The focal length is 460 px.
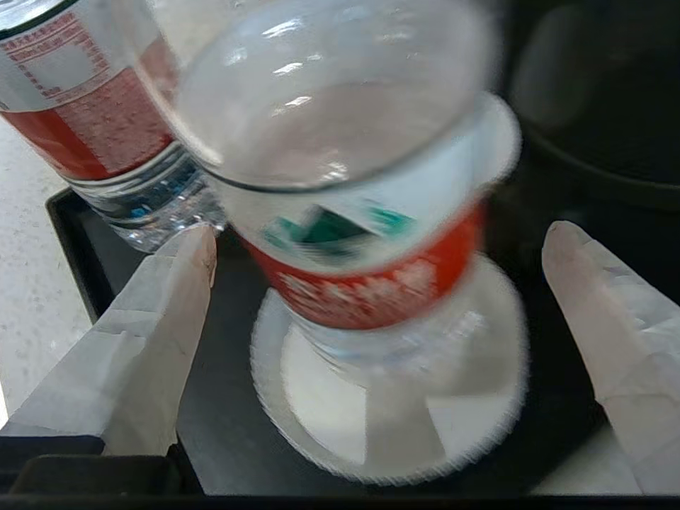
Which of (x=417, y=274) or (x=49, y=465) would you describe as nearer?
(x=49, y=465)

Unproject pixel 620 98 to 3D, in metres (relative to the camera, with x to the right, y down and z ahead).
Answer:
(0.111, -0.062, 0.184)

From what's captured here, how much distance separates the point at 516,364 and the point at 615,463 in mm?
49

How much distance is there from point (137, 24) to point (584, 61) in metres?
0.169

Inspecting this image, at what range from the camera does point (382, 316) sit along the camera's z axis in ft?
0.456

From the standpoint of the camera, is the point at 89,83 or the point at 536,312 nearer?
the point at 89,83

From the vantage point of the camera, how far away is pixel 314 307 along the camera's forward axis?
13.7 centimetres

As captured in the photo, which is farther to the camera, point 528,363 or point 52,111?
point 528,363

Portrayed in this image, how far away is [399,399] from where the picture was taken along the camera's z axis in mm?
185

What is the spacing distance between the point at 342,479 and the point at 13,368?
0.185 m

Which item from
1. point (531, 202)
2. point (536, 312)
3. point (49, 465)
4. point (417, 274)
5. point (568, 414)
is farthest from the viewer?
point (531, 202)

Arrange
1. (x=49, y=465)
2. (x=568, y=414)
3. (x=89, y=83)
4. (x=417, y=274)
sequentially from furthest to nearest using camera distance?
(x=568, y=414) > (x=89, y=83) > (x=417, y=274) > (x=49, y=465)

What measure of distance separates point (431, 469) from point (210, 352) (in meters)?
0.118

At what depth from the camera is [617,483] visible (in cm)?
16.7

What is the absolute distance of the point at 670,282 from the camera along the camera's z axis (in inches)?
7.84

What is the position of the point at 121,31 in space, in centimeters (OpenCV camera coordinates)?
(-7.5, -7.7, 15.8)

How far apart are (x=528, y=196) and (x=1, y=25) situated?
0.218m

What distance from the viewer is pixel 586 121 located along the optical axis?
0.648ft

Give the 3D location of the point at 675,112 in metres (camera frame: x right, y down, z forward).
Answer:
(0.131, -0.056, 0.181)

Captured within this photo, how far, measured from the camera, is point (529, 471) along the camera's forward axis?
0.172 metres

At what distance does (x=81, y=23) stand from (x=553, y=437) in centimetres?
22.1

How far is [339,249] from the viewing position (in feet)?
0.362

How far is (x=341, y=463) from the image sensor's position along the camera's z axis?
175 mm
